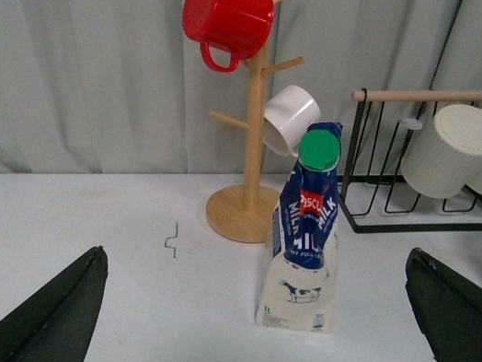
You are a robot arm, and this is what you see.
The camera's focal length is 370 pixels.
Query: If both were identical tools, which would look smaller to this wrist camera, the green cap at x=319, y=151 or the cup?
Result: the cup
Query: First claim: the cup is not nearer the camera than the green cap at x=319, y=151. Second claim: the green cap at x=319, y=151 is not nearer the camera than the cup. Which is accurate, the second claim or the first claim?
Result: the first claim
